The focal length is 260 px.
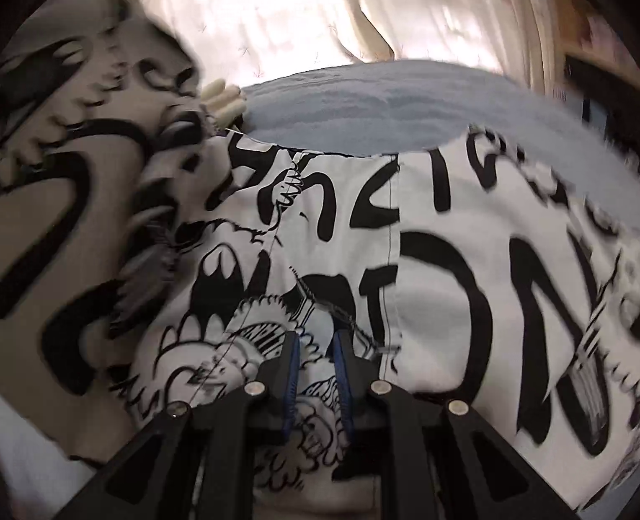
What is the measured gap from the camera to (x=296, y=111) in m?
0.42

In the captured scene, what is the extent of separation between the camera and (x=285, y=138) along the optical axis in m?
0.34

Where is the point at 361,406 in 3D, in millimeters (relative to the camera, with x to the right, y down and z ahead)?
(13, 44, 67)

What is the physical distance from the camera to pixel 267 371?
8.3 cm

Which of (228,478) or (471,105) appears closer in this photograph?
(228,478)

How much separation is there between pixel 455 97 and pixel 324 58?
2.562 ft

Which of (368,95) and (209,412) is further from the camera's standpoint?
(368,95)

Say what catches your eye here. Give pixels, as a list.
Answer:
- printed garment (440,256)

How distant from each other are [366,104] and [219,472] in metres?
0.49

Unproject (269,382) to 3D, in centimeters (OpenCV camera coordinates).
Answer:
(-1.7, 4.0, 7.6)

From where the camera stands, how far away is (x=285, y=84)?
2.449 feet

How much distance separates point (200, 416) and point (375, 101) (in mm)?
497

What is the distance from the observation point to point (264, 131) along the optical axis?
0.40 metres

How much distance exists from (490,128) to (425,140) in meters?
0.15

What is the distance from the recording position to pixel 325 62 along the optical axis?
884 millimetres

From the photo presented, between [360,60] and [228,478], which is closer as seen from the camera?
[228,478]

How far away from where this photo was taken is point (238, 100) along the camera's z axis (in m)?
0.41

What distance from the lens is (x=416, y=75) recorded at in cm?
54.5
